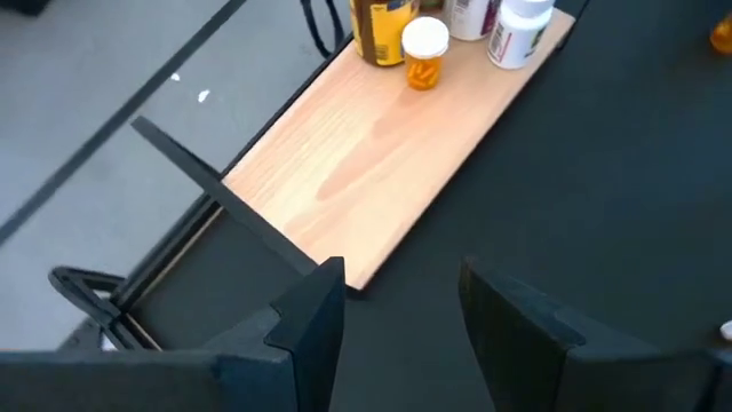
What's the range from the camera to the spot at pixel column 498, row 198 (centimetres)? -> Approximately 41.9cm
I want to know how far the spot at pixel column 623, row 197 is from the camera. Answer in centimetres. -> Approximately 40.6cm
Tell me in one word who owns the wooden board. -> Unknown
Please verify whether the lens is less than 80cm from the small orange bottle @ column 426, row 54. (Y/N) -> Y
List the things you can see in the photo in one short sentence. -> There are several bottles, a wooden board, a dark table surface, black frame parts and two dark gripper fingers.
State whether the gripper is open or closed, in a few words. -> It is open.
